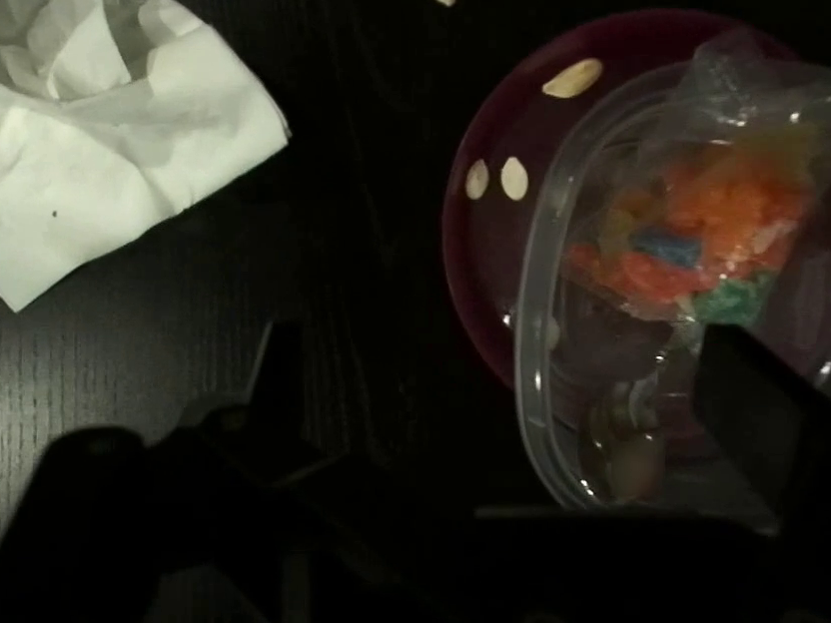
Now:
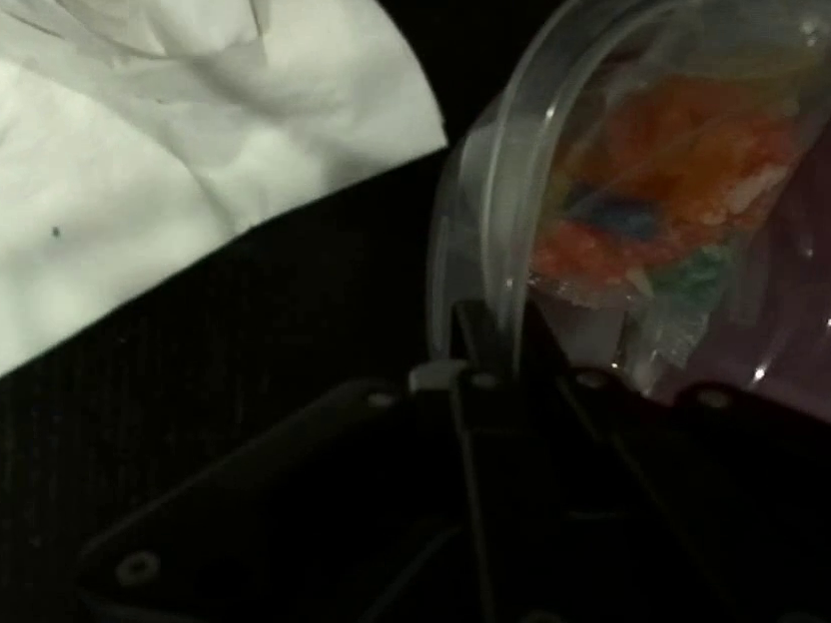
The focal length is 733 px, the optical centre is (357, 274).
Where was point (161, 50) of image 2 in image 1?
[60, 96]
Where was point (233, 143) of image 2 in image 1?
[166, 149]
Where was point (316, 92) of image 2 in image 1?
[196, 111]
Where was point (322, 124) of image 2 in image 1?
[213, 132]
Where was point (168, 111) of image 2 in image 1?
[119, 130]
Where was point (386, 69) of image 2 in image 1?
[237, 91]
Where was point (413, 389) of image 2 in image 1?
on the gripper
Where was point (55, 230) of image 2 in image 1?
[54, 212]
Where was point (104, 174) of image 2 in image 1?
[82, 175]
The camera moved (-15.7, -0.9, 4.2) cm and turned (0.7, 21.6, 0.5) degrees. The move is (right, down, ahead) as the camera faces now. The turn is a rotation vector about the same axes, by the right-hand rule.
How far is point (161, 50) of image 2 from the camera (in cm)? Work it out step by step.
Match in image 1: (60, 96)
Lens distortion: small
With the camera's turn undone = (60, 96) rotated by (-0.7, -21.6, -0.5) degrees = (-343, 62)
Shift in x = -343 - 161 = -504 px
Pixels from centre = -343 - 357 = -700 px
Depth = (focal length * move right - pixels from centre * move ahead) / shift = (733 * (-15.7) - (-700) * 4.2) / (-504) = (-11508.1 - (-2940)) / (-504) = -8568.1 / (-504) = 17.0 cm
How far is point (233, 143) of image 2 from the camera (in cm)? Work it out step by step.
Match in image 1: (166, 149)
Lens distortion: small
With the camera's turn undone = (166, 149) rotated by (-0.7, -21.6, -0.5) degrees = (-180, 138)
Shift in x = -180 - 233 = -413 px
Pixels from centre = -180 - 357 = -537 px
Depth = (focal length * move right - pixels from centre * move ahead) / shift = (733 * (-15.7) - (-537) * 4.2) / (-413) = (-11508.1 - (-2255.4)) / (-413) = -9252.7 / (-413) = 22.4 cm
